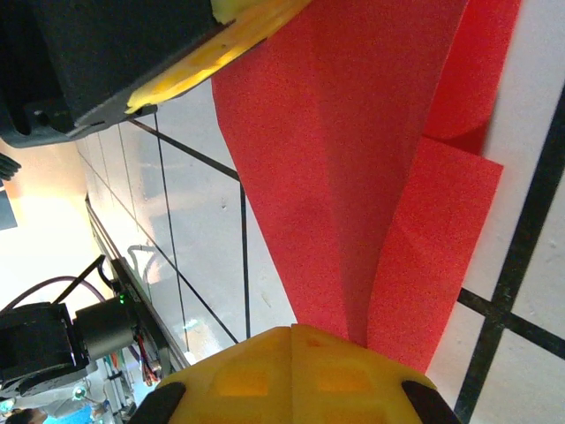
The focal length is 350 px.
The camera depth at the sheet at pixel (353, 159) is 89 mm.
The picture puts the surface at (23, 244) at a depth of 611 mm.
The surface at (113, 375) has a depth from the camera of 1207 mm.
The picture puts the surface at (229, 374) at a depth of 69 mm.
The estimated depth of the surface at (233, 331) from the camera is 194 mm.
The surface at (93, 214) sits 595 mm from the camera.
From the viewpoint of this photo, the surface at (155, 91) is 73 mm away.
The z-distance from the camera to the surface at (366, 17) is 74 mm.
